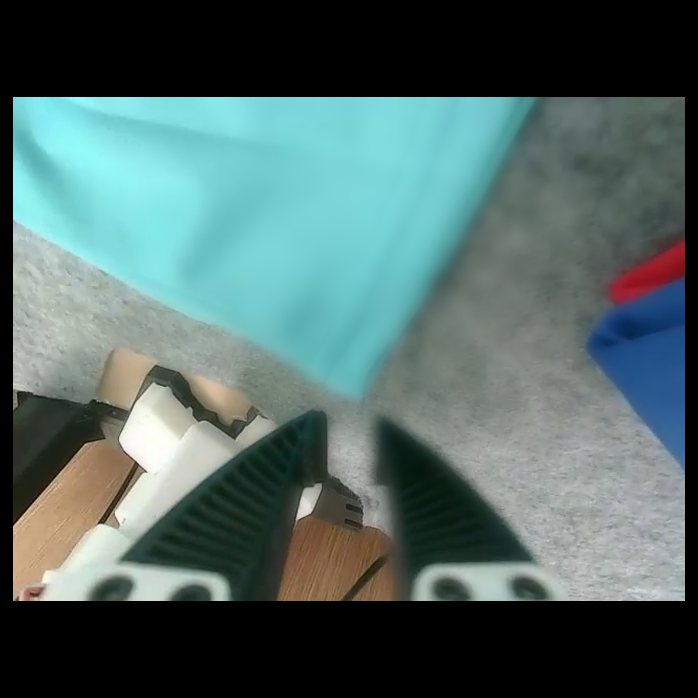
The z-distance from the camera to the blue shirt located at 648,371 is 10.2cm.
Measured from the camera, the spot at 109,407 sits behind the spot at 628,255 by 14.8cm.
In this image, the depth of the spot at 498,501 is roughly 19.7cm.
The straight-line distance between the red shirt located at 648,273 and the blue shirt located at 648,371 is 2.7cm.
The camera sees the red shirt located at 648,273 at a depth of 11.4cm.
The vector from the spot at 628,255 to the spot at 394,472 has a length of 7.8cm.
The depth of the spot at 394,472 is 10.7cm.
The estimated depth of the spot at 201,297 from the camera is 15.4cm.
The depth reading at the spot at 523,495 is 19.1cm.
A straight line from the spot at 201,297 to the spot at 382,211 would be 6.6cm long.
